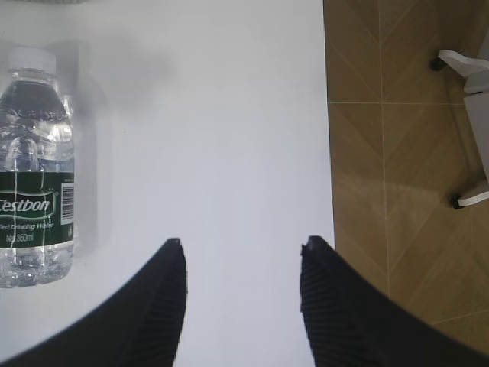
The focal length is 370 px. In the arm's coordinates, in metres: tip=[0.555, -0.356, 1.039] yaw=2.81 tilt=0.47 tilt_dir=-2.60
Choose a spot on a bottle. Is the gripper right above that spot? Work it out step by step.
Bottle: at (36, 134)
Going straight down, the gripper lands at: (156, 176)
Gap right in the picture ~ -0.091 m
Gap up in the picture ~ 0.039 m
Picture right, in the arm's axes = (cos(yaw), sin(yaw)) = (cos(2.81), sin(2.81)) = (-0.946, 0.326)
Picture up, in the arm's axes = (-sin(yaw), cos(yaw)) = (-0.326, -0.946)
Move = gap right * picture right + gap up * picture up = -0.091 * (-0.946, 0.326) + 0.039 * (-0.326, -0.946) = (0.073, -0.067) m
Target = tip + move = (0.555, -0.356) + (0.073, -0.067) = (0.628, -0.423) m
Distance to move = sqrt(0.073**2 + (-0.067)**2) = 0.099 m
Lined up (within 0.02 m)? 0.099 >= 0.02, so no
